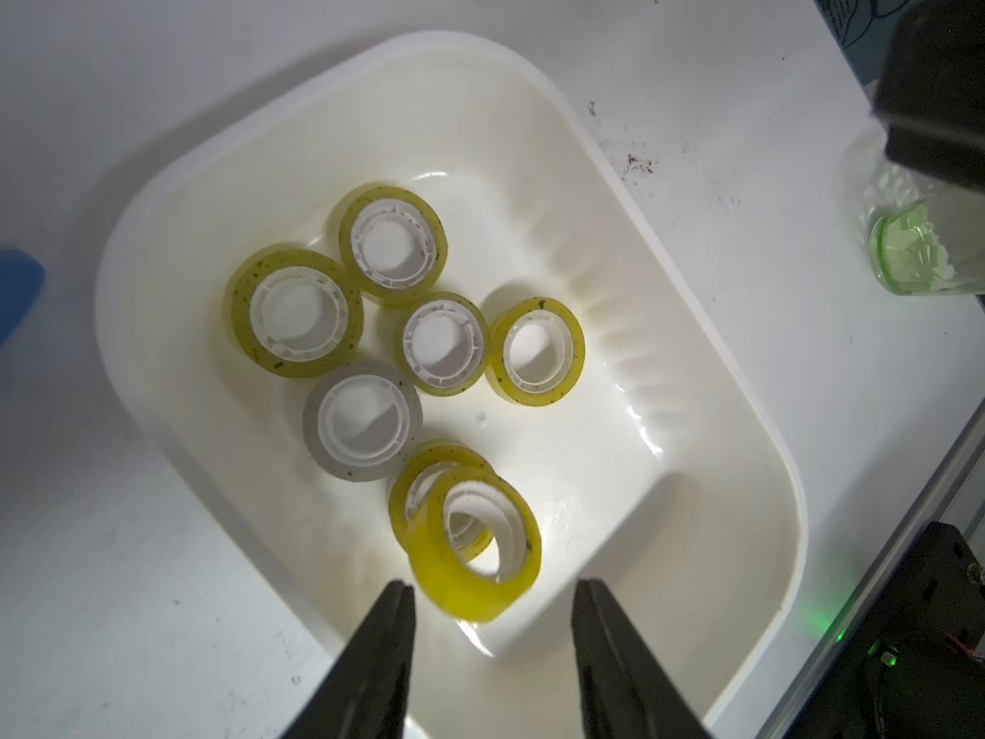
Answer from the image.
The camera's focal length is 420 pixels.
Relative to the gripper, the storage box near (649,513) is on the right.
The fingertips would draw level with the storage box near (649,513) after a forward move of 99 millimetres.
